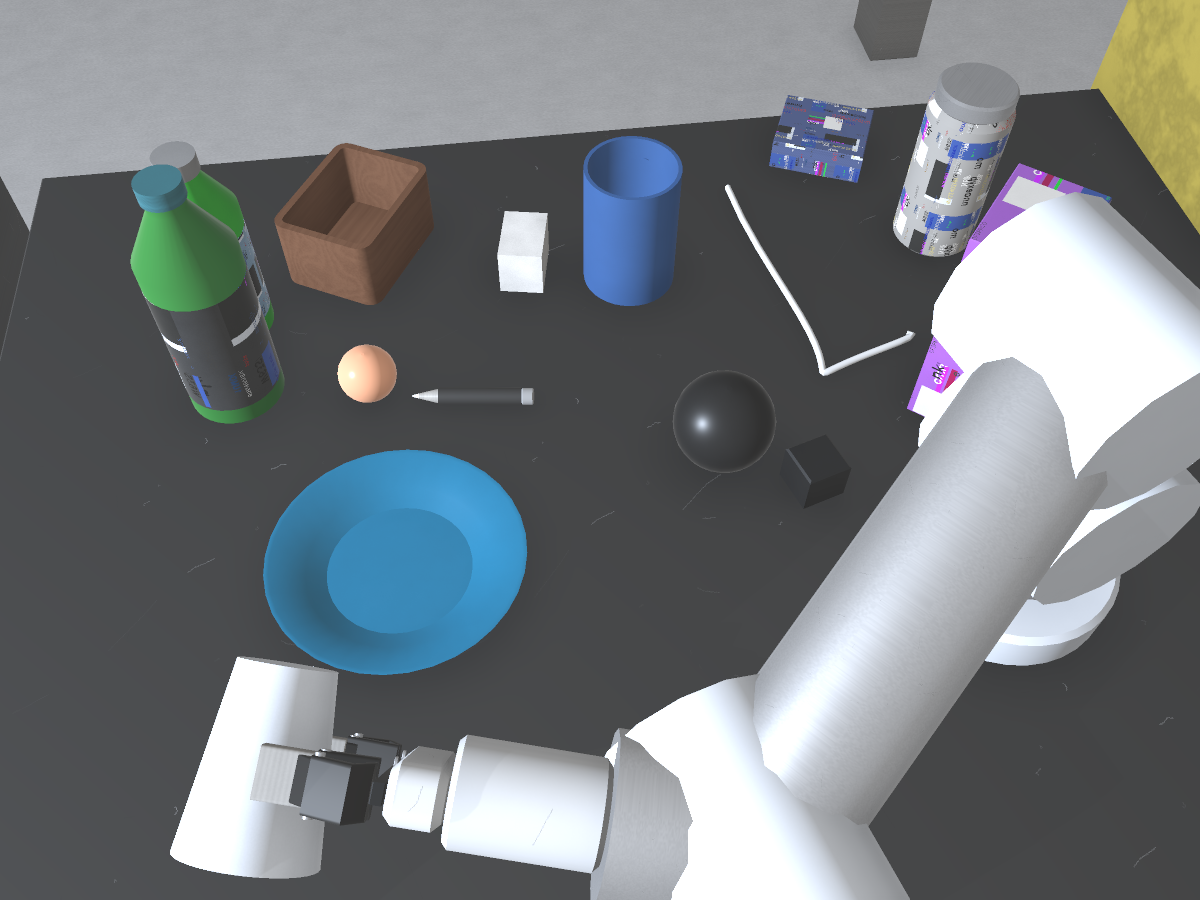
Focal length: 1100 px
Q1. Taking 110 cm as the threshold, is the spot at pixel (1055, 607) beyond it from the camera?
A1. Nope

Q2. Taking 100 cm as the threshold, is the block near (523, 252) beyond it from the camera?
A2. Nope

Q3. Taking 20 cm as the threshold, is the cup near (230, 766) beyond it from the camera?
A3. Yep

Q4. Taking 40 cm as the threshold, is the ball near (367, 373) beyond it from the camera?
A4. Yep

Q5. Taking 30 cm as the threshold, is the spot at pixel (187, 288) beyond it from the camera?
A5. Yep

